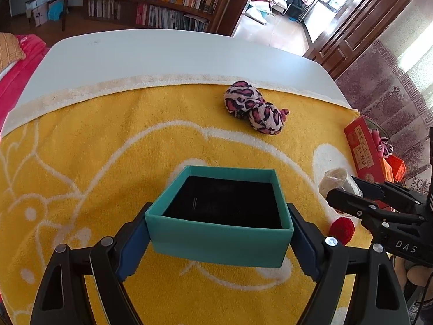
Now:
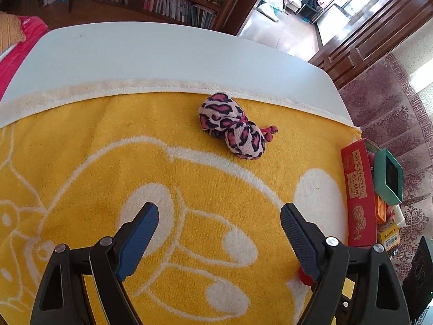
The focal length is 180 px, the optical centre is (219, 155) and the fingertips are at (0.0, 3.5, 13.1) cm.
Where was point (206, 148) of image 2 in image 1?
[234, 128]
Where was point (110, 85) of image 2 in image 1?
[140, 80]
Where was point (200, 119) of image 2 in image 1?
[226, 103]
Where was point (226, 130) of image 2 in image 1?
[250, 110]
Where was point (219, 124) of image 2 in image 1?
[245, 105]
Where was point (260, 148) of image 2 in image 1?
[280, 123]
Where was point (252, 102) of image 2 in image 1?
[264, 90]
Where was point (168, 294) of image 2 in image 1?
[217, 266]
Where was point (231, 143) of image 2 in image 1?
[257, 120]
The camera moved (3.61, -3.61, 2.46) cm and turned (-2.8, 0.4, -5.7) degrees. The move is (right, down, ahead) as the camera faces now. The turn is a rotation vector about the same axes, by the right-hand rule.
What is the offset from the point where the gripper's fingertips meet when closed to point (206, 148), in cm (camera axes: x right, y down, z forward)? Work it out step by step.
Match in image 1: (234, 128)
Lens distortion: small
Without the rotation = (234, 128) rotated by (2.8, -0.4, 5.7) degrees = (236, 121)
Parallax in x = 236 - 206 = 30 px
Pixels from centre = 236 - 219 = 17 px
Depth = (focal length · move right - pixels from centre · move ahead) / parallax = (180 · 3.61 - 17 · 2.46) / 30 = (649.8 - 41.82) / 30 = 607.98 / 30 = 20.3 cm
Right of the camera = (x - centre x) · depth / focal length = (206 - 219) · 20.3 / 180 = -1.5 cm
Down from the camera = (y - centre y) · depth / focal length = (148 - 155) · 20.3 / 180 = -0.8 cm
From the fingertips = (right, down, depth) - fingertips = (-1.5, -0.8, 20.3) - (0.0, 3.5, 13.1) = (-1.5, -4.3, 7.2) cm
Between the fingers? no
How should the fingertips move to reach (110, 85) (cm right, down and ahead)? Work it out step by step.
Match in image 1: (140, 80)
Lens distortion: too large to triangulate
Depth ≈ 18.3 cm
Right of the camera ≈ -13.6 cm
Down from the camera ≈ -8.7 cm
From the fingertips = (right, down, depth) - fingertips = (-13.6, -8.7, 18.3) - (0.0, 3.5, 13.1) = (-13.6, -12.2, 5.2) cm
Between the fingers? no
